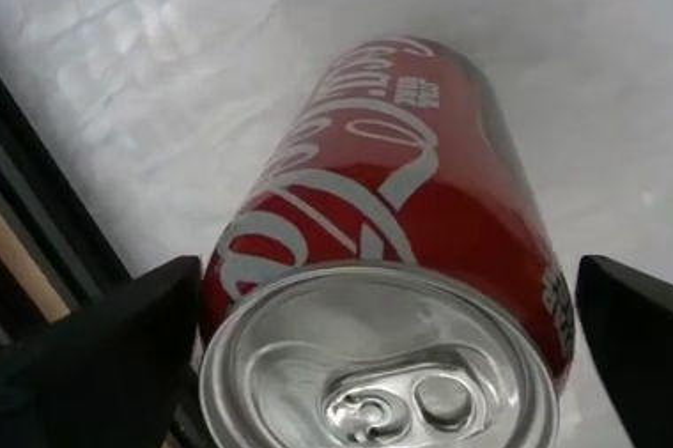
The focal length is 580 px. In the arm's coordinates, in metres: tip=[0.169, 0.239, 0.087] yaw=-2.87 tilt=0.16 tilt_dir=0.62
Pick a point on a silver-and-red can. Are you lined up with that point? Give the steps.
Silver-and-red can: at (386, 317)
Where the gripper would land: (383, 279)
Error right in the image ≈ 0.002 m
Error up in the image ≈ 0.011 m (measured in the arm's xy plane; from this camera angle, the point appears below the landing spot)
Image right, in the arm's axes = (cos(yaw), sin(yaw)) = (cos(-2.87), sin(-2.87)) = (-0.963, -0.268)
Image up, in the arm's axes = (-sin(yaw), cos(yaw)) = (0.268, -0.963)
Move = error right × image right + error up × image up = 0.002 × (-0.963, -0.268) + 0.011 × (0.268, -0.963) = (0.001, -0.011) m
Target = tip + move = (0.169, 0.239) + (0.001, -0.011) = (0.170, 0.228) m
Distance to move = √(0.001² + (-0.011)²) = 0.011 m
Lined up (within 0.02 m)? 0.011 < 0.02, so yes
